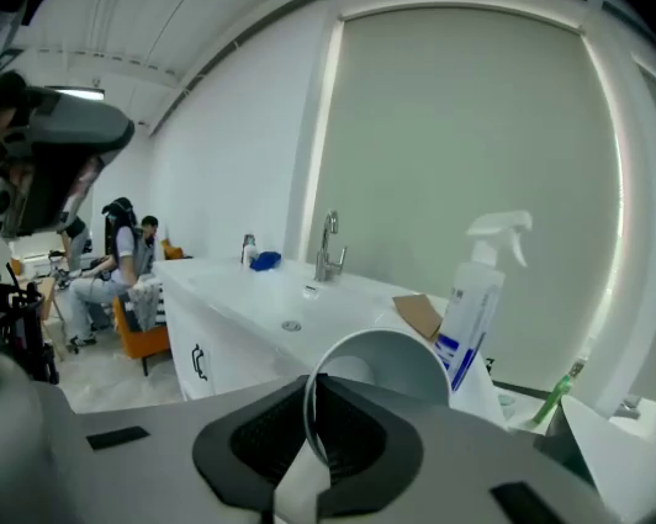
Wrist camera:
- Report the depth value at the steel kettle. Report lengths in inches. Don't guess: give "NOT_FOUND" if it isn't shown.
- NOT_FOUND
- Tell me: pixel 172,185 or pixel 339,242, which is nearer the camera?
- Pixel 339,242, I think.
